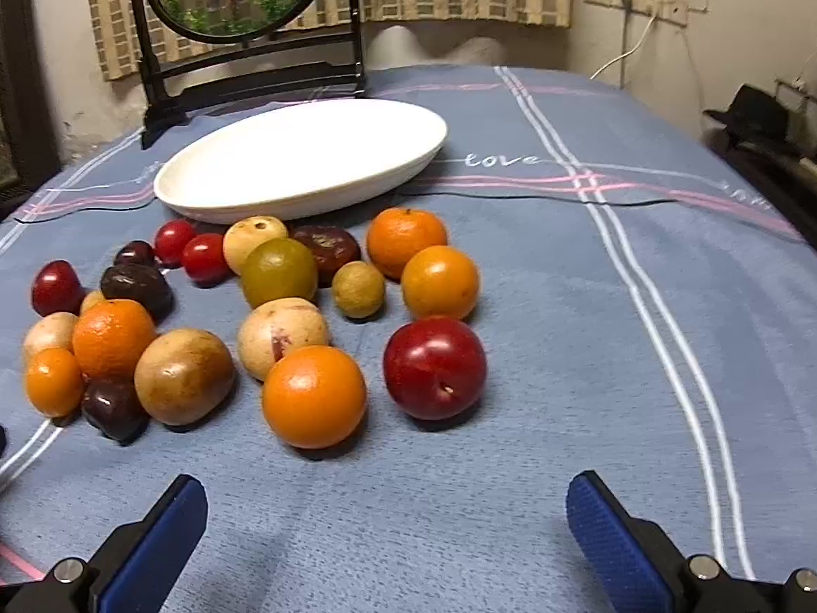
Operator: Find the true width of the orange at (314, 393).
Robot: about 0.037 m
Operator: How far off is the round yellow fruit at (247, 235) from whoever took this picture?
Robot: about 0.226 m
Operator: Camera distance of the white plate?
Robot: about 0.371 m
